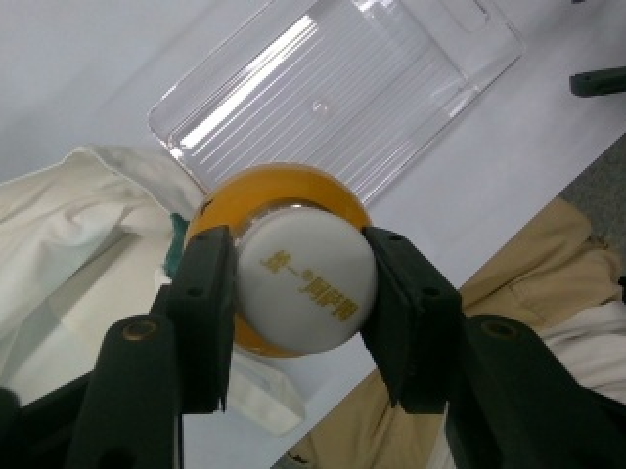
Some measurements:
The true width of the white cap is 2.9 centimeters.
